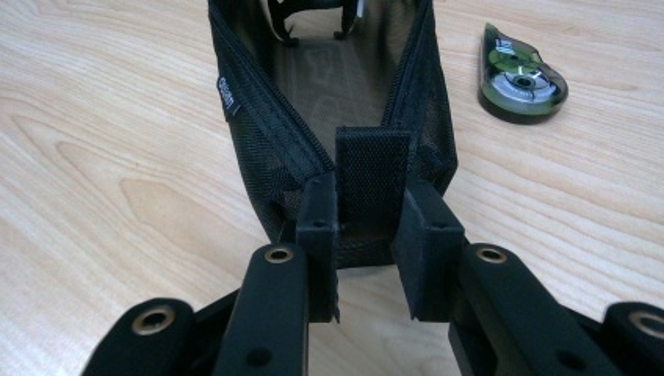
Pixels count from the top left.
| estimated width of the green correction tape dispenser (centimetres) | 5.5 |
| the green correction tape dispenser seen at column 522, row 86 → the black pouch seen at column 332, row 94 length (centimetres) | 11.6 |
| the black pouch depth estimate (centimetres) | 22.2 |
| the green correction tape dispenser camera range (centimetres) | 20.4 |
